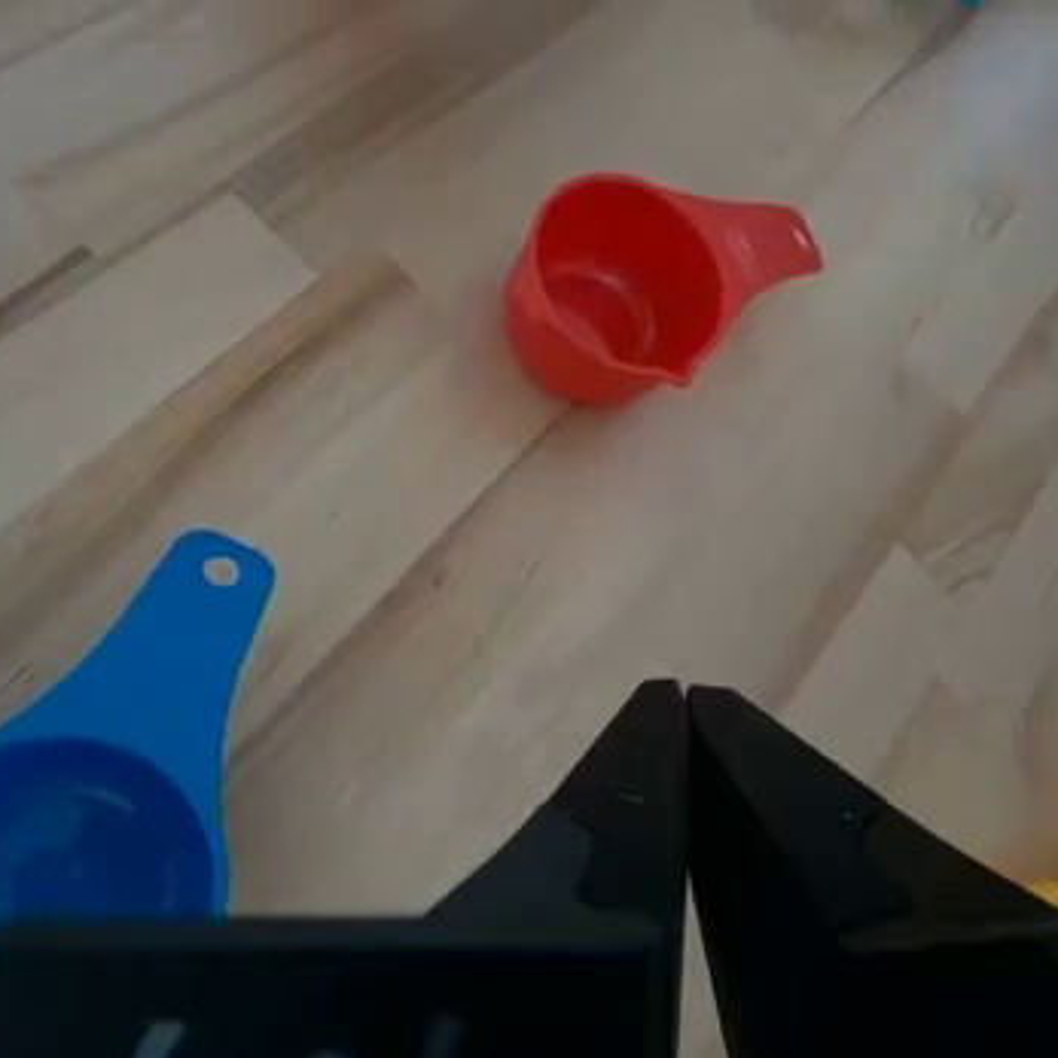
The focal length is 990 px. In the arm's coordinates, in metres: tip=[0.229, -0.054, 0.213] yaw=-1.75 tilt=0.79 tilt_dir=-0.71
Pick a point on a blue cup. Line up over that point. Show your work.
Blue cup: pixel (32, 870)
Where the gripper would land: (304, 820)
Offset right in the picture ≈ -0.071 m
Offset up in the picture ≈ -0.015 m
Picture right, in the arm's axes = (cos(yaw), sin(yaw)) = (cos(-1.75), sin(-1.75)) = (-0.178, -0.984)
Picture up, in the arm's axes = (-sin(yaw), cos(yaw)) = (0.984, -0.178)
Move = offset right · picture right + offset up · picture up = -0.071 · (-0.178, -0.984) + (-0.015) · (0.984, -0.178) = (-0.002, 0.073) m
Target = tip + move = (0.229, -0.054) + (-0.002, 0.073) = (0.227, 0.019) m
Length of the move = √((-0.002)² + 0.073²) = 0.073 m
Already lined up (within 0.02 m)? 0.073 ≥ 0.02, so no
